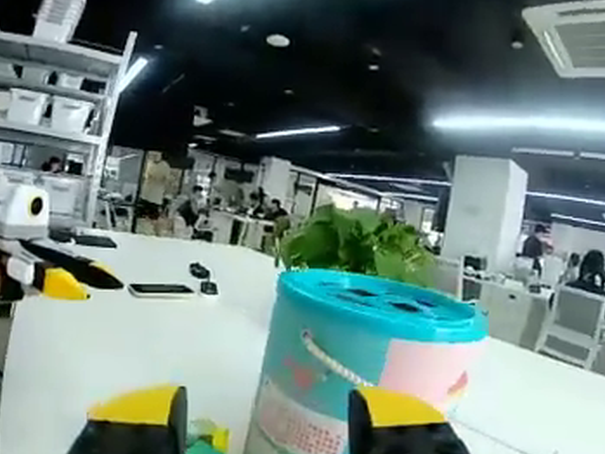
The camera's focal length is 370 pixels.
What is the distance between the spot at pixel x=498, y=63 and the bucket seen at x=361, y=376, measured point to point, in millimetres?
Around 3466 mm.
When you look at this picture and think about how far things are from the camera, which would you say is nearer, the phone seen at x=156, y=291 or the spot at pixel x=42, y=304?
The spot at pixel x=42, y=304.
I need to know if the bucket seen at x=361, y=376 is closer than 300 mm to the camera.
Yes.
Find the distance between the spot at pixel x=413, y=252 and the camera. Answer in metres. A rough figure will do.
Around 0.76 m.
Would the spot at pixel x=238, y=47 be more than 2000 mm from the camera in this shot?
Yes.
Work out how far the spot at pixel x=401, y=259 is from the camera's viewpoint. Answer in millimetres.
Around 739 mm.
